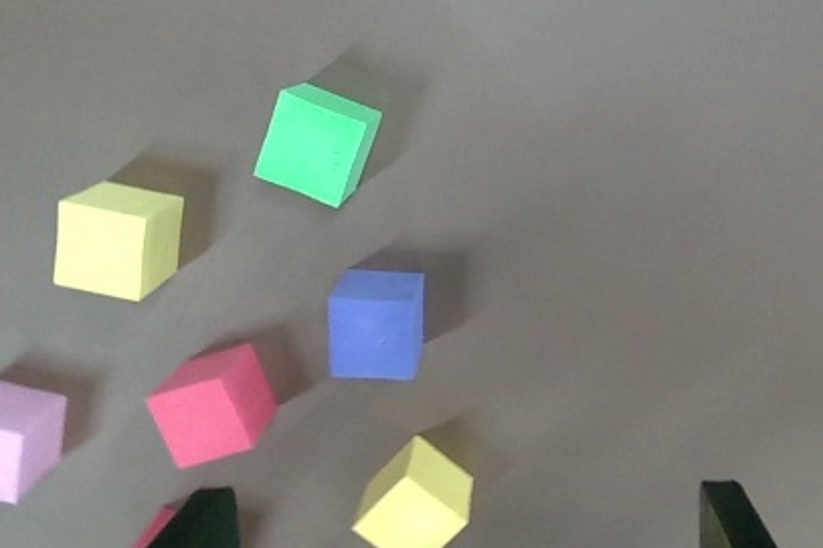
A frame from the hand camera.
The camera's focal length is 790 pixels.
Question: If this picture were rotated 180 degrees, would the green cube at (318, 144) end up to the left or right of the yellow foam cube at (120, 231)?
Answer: left

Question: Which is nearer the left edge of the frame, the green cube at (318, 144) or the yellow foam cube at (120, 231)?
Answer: the yellow foam cube

